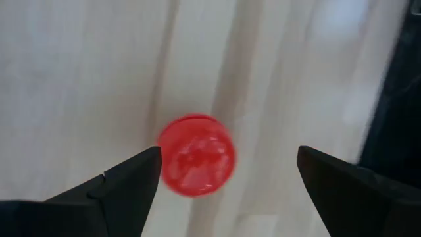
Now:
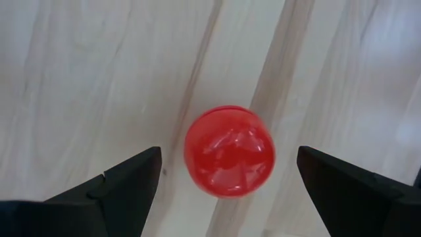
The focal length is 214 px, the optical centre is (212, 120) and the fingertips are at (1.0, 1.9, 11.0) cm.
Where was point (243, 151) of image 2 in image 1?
[207, 155]
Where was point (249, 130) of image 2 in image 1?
[211, 135]
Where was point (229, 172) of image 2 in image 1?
[197, 174]
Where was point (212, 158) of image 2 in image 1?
[182, 164]
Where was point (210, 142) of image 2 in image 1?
[180, 149]
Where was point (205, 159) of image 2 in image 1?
[176, 165]
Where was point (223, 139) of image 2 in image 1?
[190, 145]
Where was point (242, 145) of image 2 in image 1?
[206, 150]
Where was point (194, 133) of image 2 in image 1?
[166, 140]
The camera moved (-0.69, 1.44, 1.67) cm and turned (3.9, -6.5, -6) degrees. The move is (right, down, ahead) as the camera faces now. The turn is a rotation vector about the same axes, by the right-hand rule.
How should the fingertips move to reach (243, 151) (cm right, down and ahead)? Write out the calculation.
Same point in image 1: (207, 155)
Lens distortion: small
With the camera's turn undone = (207, 155) rotated by (-3.9, 6.5, 6) degrees = (227, 171)
Parallax in y = 171 - 151 = 20 px
Pixels from centre = 171 - 120 = 51 px
Depth = (focal length × move down - pixels from centre × move ahead) / parallax = (214 × 1.44 - 51 × 1.67) / 20 = (308.16 - 85.17) / 20 = 222.99 / 20 = 11.1 cm
Right of the camera = (x - centre x) × depth / focal length = (243 - 212) × 11.1 / 214 = 1.6 cm
Down from the camera = (y - centre y) × depth / focal length = (151 - 120) × 11.1 / 214 = 1.6 cm
Offset = (right, down, depth) - fingertips = (1.6, 1.6, 11.1) - (1.0, 1.9, 11.0) = (0.6, -0.3, 0.1) cm
Between the fingers? yes
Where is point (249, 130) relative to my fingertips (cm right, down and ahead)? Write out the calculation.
Same point in image 1: (211, 135)
Lens distortion: small
With the camera's turn undone = (211, 135) rotated by (-3.9, 6.5, 6) degrees = (233, 151)
Parallax in y = 151 - 130 = 21 px
Pixels from centre = 151 - 120 = 31 px
Depth = (focal length × move down - pixels from centre × move ahead) / parallax = (214 × 1.44 - 31 × 1.67) / 21 = (308.16 - 51.77) / 21 = 256.39 / 21 = 12.2 cm
Right of the camera = (x - centre x) × depth / focal length = (249 - 212) × 12.2 / 214 = 2.1 cm
Down from the camera = (y - centre y) × depth / focal length = (130 - 120) × 12.2 / 214 = 0.6 cm
Offset = (right, down, depth) - fingertips = (2.1, 0.6, 12.2) - (1.0, 1.9, 11.0) = (1.1, -1.3, 1.2) cm
Between the fingers? no
